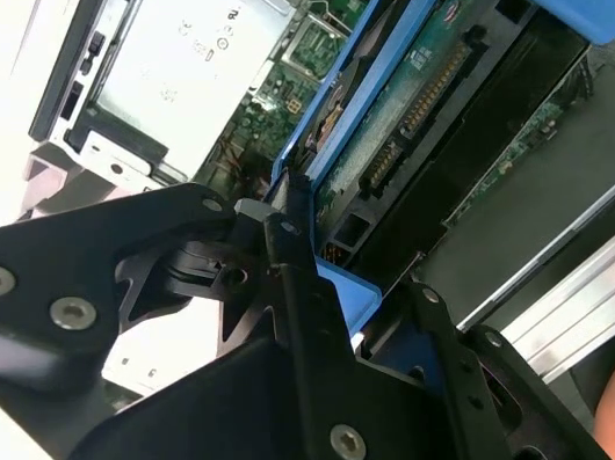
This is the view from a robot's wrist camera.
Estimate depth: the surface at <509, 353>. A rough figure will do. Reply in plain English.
The range from the camera to the surface at <509, 353> is 120 millimetres.
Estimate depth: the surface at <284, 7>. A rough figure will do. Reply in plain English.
Along the camera's viewing axis, the surface at <284, 7> is 265 millimetres out.
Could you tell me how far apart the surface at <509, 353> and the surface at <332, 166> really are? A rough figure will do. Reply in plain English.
The distance from the surface at <509, 353> to the surface at <332, 166> is 80 millimetres.
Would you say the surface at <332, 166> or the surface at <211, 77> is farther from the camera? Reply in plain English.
For the surface at <332, 166> versus the surface at <211, 77>, the deeper object is the surface at <211, 77>.
